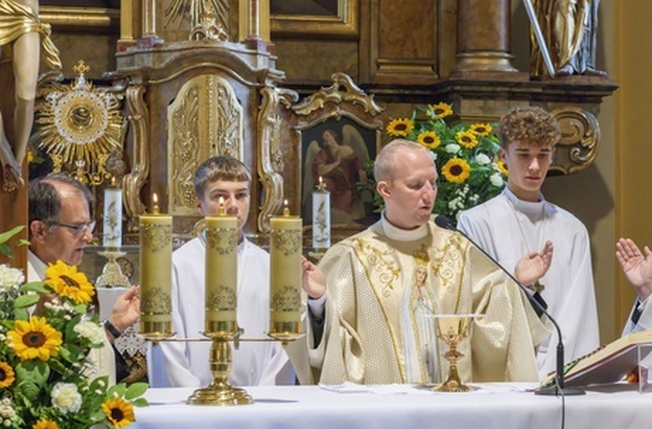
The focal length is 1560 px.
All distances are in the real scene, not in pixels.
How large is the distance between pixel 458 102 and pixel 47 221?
4897mm

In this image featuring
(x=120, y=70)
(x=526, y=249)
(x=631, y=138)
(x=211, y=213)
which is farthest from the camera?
(x=631, y=138)

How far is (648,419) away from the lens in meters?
4.25

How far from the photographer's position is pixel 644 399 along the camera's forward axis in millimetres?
4283

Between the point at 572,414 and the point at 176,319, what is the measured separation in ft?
6.15

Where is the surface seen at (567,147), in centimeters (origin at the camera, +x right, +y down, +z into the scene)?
(153, -42, 987)

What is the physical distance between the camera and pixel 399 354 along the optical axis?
5.16 meters

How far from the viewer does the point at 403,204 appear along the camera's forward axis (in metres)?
5.23

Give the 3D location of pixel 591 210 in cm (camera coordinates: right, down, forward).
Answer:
(184, -3, 1077)

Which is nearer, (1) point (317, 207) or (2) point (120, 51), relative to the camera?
(1) point (317, 207)

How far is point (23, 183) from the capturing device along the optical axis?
5.35 metres

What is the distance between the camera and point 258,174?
9.01 m

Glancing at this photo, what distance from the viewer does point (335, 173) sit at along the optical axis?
953 centimetres

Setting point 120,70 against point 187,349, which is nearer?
point 187,349

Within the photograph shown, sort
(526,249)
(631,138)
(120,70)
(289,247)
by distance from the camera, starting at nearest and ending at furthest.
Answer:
(289,247) < (526,249) < (120,70) < (631,138)

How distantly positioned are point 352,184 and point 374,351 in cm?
445

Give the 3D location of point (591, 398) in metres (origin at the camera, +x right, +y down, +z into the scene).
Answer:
(0.74, 0.51, 4.29)

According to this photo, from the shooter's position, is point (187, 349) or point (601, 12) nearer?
point (187, 349)

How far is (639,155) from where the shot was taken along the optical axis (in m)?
10.8

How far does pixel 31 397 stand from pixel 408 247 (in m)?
1.83

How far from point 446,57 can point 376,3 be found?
1.90 feet

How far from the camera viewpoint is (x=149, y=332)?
4.12 metres

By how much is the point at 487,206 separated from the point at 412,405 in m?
2.83
